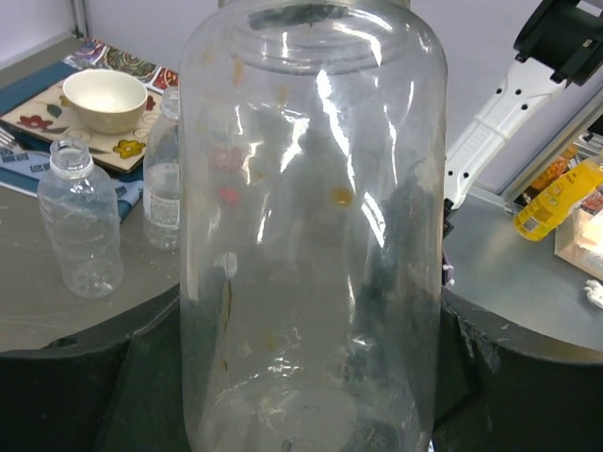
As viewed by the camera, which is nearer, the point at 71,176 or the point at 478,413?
the point at 478,413

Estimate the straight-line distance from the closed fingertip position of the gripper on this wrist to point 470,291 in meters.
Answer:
0.55

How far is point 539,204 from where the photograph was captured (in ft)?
2.37

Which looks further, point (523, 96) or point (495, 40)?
point (495, 40)

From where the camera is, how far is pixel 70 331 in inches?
15.89

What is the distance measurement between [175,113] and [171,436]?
33.0 centimetres

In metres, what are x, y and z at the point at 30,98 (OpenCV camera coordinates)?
(-0.445, -0.207, 0.587)

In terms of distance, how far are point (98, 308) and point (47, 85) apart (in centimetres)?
45.3

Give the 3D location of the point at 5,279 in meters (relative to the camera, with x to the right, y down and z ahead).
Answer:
(-0.346, 0.060, 0.418)

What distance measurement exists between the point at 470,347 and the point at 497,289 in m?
0.64

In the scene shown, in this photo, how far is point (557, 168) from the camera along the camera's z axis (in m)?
0.79

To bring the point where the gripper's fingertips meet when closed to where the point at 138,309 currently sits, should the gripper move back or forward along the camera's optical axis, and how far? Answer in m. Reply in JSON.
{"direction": "back", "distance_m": 0.051}

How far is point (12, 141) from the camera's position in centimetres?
53.6

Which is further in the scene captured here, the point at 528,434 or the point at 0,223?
the point at 0,223

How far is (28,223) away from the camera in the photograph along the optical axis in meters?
0.47

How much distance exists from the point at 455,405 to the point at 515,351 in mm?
29

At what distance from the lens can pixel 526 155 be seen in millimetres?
767

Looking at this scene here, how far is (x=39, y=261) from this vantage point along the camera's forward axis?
1.453 ft

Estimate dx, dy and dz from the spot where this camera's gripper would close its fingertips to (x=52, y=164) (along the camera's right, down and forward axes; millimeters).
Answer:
(-210, -71, 151)

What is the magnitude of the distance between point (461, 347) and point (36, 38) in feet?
3.11

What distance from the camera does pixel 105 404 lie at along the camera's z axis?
0.214ft

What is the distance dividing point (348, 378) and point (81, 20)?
98.9 cm

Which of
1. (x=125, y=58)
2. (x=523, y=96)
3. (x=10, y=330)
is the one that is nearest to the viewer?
(x=10, y=330)

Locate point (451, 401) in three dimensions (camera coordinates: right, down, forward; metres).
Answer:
(0.035, 0.042, 0.088)

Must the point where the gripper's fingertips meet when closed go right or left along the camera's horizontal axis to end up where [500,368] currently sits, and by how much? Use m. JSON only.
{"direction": "right", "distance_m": 0.034}

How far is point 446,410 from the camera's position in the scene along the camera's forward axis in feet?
0.30

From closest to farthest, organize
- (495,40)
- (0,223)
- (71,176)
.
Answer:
(71,176) < (0,223) < (495,40)
